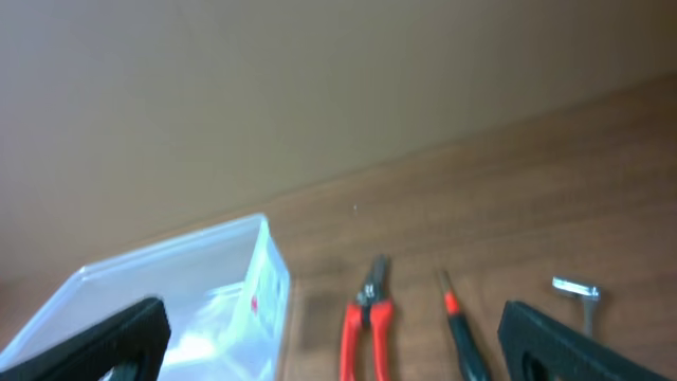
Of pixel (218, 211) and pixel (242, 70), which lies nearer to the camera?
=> Pixel (242, 70), by the look of it.
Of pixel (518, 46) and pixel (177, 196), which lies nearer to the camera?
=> Pixel (518, 46), by the look of it.
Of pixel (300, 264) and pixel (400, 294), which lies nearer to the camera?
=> Pixel (400, 294), by the look of it.
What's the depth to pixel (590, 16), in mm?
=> 489 millimetres or so.
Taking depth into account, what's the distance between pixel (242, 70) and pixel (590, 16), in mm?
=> Close to 520 millimetres.
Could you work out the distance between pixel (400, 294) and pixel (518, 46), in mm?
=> I get 412 millimetres.
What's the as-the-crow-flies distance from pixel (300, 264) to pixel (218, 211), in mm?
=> That's roughly 289 millimetres.
